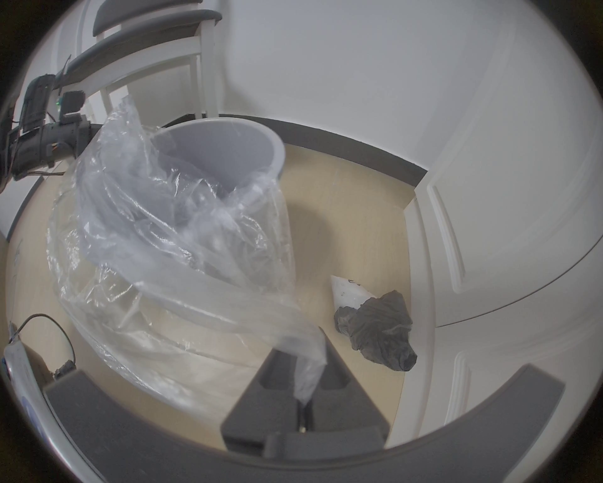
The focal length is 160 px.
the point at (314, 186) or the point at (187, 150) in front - The point at (187, 150).
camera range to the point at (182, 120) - 576 millimeters.
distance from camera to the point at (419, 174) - 552 millimeters.
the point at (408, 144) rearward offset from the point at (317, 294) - 172 millimeters.
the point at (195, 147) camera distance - 198 millimeters.
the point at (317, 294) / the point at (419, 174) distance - 645 millimeters.
